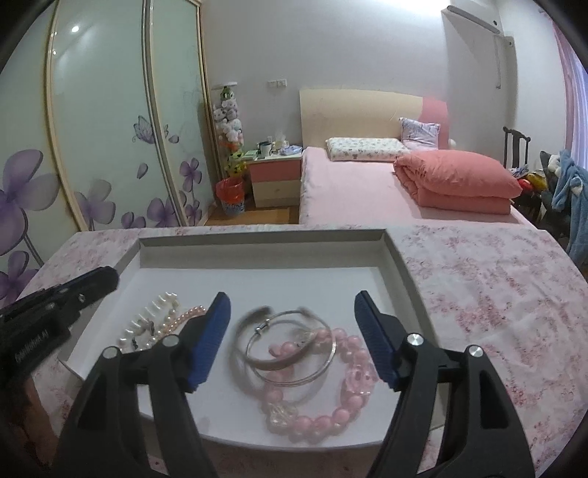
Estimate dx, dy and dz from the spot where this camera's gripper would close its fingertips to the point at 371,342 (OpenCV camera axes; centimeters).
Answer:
(3.4, 0.9, -4.1)

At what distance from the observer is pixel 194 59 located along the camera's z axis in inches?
55.58

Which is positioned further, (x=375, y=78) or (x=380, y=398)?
(x=375, y=78)

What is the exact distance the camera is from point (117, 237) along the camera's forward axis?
350 mm

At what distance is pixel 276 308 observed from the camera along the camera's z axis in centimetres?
20.4

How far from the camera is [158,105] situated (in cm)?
109.7

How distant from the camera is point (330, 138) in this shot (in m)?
1.829

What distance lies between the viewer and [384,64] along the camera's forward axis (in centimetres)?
149.1

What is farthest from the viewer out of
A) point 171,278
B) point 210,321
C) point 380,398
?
point 171,278

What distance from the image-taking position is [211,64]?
1.580 metres

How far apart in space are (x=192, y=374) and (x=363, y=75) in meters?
2.277

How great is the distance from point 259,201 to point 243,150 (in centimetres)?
54.6

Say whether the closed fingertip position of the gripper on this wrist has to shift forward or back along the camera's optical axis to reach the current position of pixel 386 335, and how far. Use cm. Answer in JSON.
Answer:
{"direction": "back", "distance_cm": 4.9}

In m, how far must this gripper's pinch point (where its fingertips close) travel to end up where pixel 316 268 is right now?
0.119

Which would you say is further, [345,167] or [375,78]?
[375,78]

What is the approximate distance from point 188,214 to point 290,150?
3.283 ft

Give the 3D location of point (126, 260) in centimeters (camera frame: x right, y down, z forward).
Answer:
(-21.9, 2.7, 23.8)

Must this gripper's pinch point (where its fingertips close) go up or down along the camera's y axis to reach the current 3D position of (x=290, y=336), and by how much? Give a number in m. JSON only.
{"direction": "down", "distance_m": 0.045}

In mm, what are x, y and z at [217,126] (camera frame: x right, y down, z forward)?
(-679, -1021, 1769)

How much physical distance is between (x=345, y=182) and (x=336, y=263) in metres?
1.111

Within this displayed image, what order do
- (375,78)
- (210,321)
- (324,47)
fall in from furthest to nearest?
(375,78), (324,47), (210,321)

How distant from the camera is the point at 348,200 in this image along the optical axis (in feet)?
3.547

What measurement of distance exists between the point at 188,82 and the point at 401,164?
178.5cm

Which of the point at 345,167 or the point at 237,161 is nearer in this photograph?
the point at 345,167

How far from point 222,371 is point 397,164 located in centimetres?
148.7

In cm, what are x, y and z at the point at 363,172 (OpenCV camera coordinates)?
(45.8, -43.6, 138.0)

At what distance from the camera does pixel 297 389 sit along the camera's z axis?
0.135m
